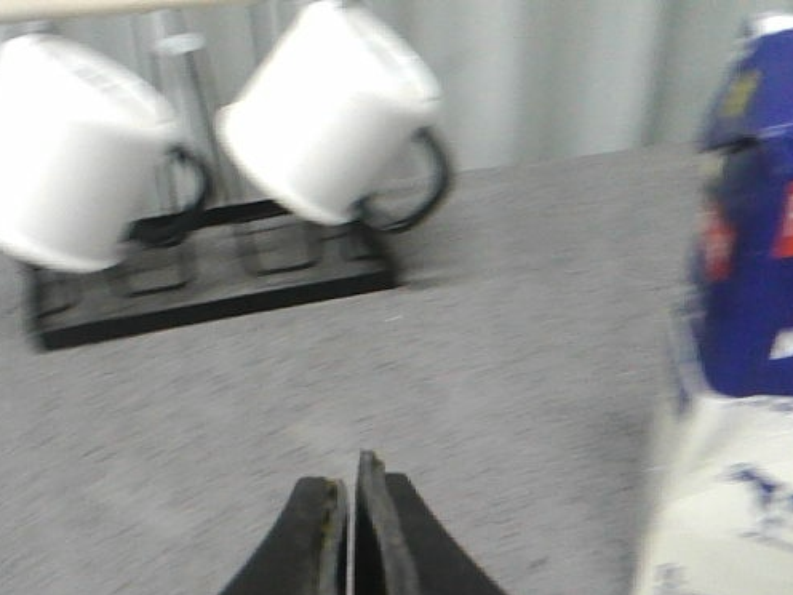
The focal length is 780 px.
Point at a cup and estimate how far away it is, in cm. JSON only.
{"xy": [341, 91], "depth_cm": 39.7}
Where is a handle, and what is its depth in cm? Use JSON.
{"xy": [373, 216], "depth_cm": 45.7}
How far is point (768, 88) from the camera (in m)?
0.214
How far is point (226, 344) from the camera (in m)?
0.460
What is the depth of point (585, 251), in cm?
53.6
